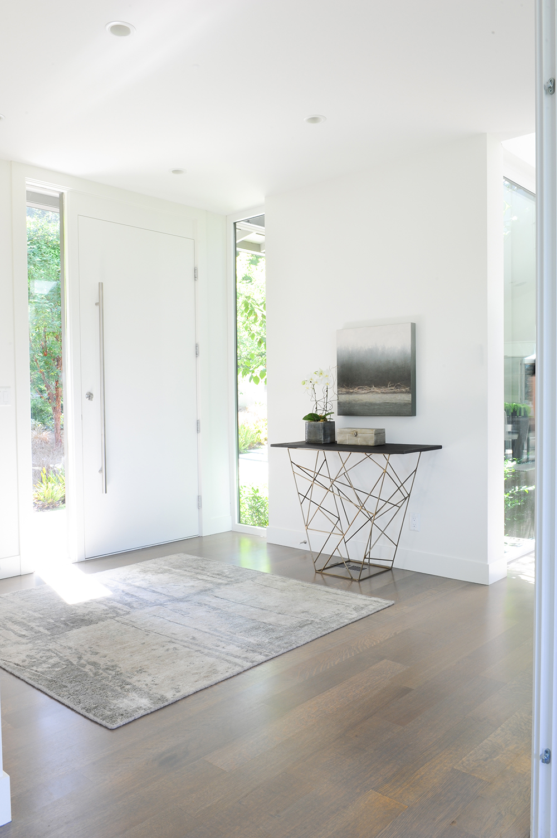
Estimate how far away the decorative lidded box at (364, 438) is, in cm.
397.7
